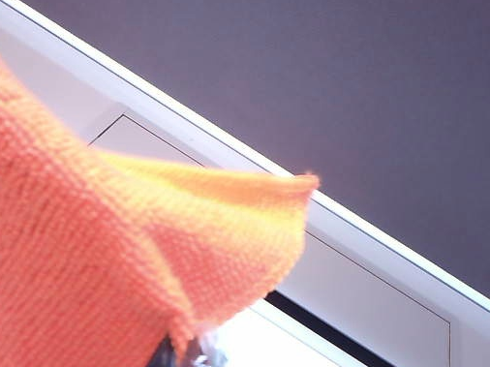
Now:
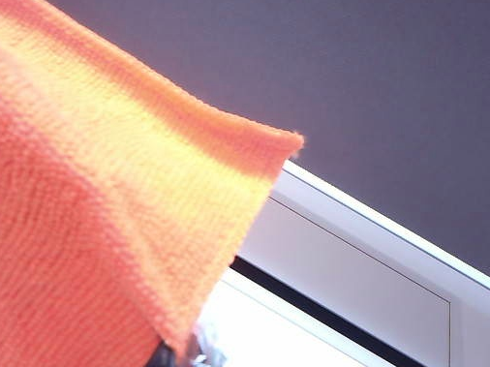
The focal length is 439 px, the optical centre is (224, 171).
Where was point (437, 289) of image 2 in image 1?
[437, 309]
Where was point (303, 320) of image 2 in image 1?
[305, 334]
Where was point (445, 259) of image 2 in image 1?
[446, 279]
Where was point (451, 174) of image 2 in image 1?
[455, 196]
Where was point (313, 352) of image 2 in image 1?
out of view
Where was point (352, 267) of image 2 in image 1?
[354, 284]
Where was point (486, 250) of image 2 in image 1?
[487, 272]
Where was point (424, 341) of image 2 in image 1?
[424, 360]
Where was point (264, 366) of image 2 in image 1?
out of view
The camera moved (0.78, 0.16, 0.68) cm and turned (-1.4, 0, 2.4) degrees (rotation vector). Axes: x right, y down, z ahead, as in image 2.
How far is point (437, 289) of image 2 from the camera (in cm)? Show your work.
In image 1: (437, 309)
Lens distortion: small
With the camera's turn undone = (437, 309) rotated by (1.4, 0, -2.4) degrees = (441, 288)
Disparity in x = 441 - 437 = 4 px, too small to triangulate
Estimated depth ≈ 42.7 cm
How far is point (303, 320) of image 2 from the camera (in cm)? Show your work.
In image 1: (305, 334)
Lens distortion: small
With the camera's turn undone = (305, 334) rotated by (1.4, 0, -2.4) degrees = (311, 318)
Disparity in x = 311 - 303 = 8 px, too small to triangulate
Estimated depth ≈ 35.2 cm
